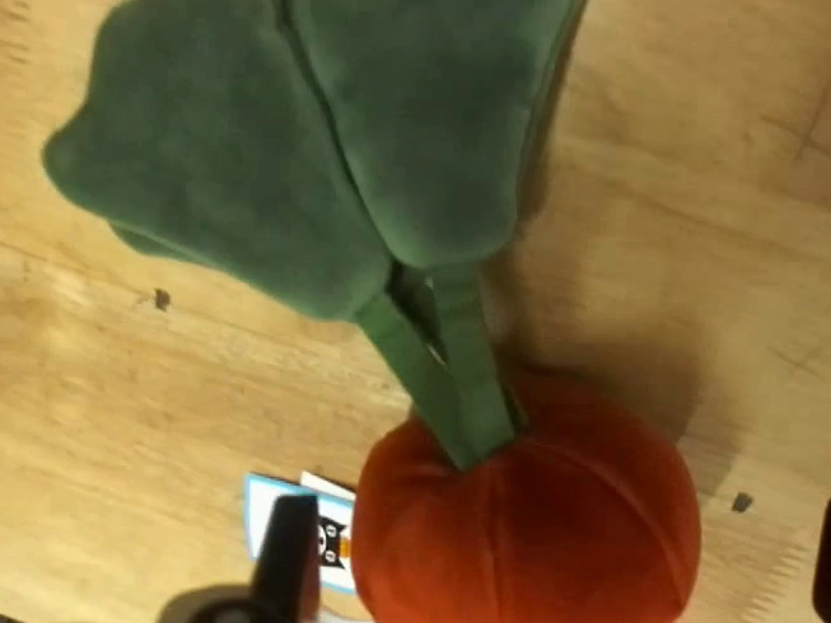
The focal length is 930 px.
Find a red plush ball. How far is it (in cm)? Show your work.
Location: (524, 557)
Edge pixels: (377, 621), (687, 471)
Size in pixels = sqrt((687 - 377)^2 + (621 - 471)^2) = 344 px
True size: about 7.6 cm
Depth = focal length * true size / size in pixels = 930 * 7.6 / 344 = 20.5 cm
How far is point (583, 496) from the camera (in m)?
0.192
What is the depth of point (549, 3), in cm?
17.8
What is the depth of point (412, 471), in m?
0.209
